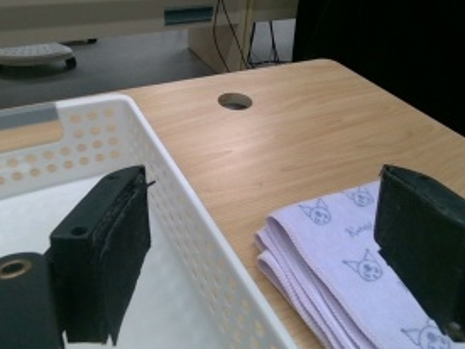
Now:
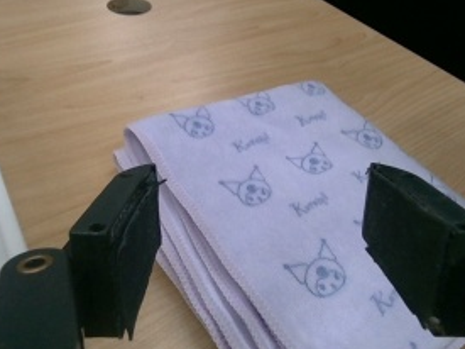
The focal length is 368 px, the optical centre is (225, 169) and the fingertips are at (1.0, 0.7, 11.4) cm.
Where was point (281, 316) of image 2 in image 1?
out of view
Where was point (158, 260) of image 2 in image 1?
[305, 318]
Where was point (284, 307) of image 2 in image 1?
out of view
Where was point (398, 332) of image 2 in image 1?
out of view
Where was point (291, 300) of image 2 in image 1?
out of view
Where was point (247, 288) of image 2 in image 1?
[379, 345]
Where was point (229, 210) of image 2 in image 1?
[354, 284]
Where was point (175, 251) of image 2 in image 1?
[318, 314]
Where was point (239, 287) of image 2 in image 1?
[371, 343]
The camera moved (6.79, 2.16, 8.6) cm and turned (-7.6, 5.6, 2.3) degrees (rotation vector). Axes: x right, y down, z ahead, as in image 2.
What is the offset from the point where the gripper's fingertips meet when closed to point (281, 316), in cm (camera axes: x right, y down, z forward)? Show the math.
In image 1: out of view, so can't triangulate
Depth ≈ 16.3 cm
Right of the camera = (x - centre x) * depth / focal length = (281 - 225) * 16.3 / 368 = 2.5 cm
Down from the camera = (y - centre y) * depth / focal length = (316 - 169) * 16.3 / 368 = 6.5 cm
From the fingertips = (right, down, depth) - fingertips = (2.5, 6.5, 16.3) - (1.0, 0.7, 11.4) = (1.5, 5.8, 4.9) cm
Between the fingers? no
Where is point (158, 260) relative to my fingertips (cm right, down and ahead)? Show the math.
In image 1: (305, 318)
Lens distortion: small
Corrected for the turn = (305, 318) rotated by (7.6, -5.6, -2.3) degrees = (270, 259)
Parallax in x = 270 - 158 = 112 px
Pixels from centre = 270 - 225 = 45 px
Depth = (focal length * move right - pixels from centre * move ahead) / parallax = (368 * 6.79 - 45 * 8.6) / 112 = (2498.72 - 387) / 112 = 2111.72 / 112 = 18.9 cm
Right of the camera = (x - centre x) * depth / focal length = (158 - 225) * 18.9 / 368 = -3.4 cm
Down from the camera = (y - centre y) * depth / focal length = (260 - 169) * 18.9 / 368 = 4.7 cm
From the fingertips = (right, down, depth) - fingertips = (-3.4, 4.7, 18.9) - (1.0, 0.7, 11.4) = (-4.4, 4.0, 7.5) cm
Between the fingers? no
